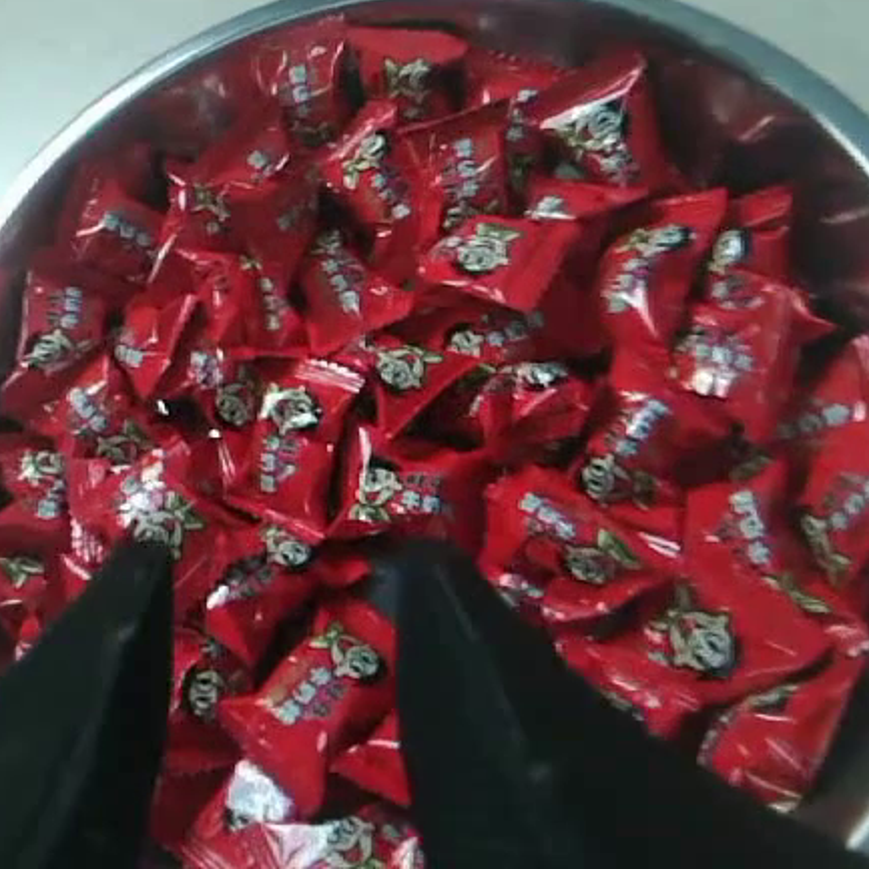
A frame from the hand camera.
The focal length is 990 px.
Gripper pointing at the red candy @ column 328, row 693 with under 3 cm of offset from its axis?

no

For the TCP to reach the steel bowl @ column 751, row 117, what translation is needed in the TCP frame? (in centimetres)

10.3 cm to the right, 4.2 cm up and 12.1 cm forward to get there.

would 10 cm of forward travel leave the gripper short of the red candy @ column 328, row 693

no

